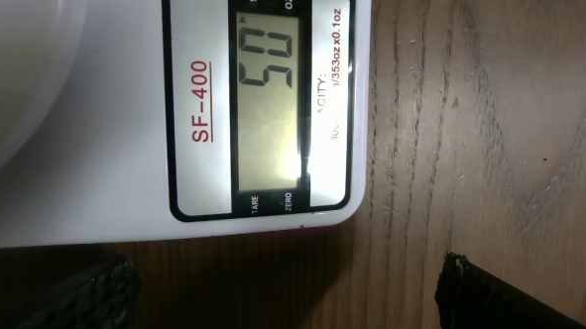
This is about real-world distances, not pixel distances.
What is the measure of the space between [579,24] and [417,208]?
10.1cm

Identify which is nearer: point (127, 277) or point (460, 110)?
point (127, 277)

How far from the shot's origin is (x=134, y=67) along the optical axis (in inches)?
3.32

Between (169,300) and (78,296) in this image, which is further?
(169,300)

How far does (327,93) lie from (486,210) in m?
0.089

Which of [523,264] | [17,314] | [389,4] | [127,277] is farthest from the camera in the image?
[523,264]

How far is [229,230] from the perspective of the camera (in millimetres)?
97

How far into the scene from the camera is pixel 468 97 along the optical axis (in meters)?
0.127

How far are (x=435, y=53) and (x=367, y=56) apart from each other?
0.037m

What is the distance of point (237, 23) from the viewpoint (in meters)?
0.090

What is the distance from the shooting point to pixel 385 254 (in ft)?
0.426

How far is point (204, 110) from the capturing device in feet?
0.297

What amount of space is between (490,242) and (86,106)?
0.157 meters

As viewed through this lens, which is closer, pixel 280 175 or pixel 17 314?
pixel 17 314

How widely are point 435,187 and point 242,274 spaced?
0.084 metres

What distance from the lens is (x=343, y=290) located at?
0.423 ft

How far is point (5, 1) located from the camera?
68 mm

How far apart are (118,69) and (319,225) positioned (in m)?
0.074

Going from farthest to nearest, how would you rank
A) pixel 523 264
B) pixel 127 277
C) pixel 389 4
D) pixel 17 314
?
pixel 523 264
pixel 389 4
pixel 127 277
pixel 17 314

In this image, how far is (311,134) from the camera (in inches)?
3.97

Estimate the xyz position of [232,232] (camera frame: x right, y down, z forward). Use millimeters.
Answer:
(-18, 21, 97)

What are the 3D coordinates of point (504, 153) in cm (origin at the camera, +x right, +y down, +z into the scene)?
(8.8, -0.5, 13.3)

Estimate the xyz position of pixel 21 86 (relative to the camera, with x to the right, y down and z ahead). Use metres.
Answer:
(-0.064, -0.018, 0.074)
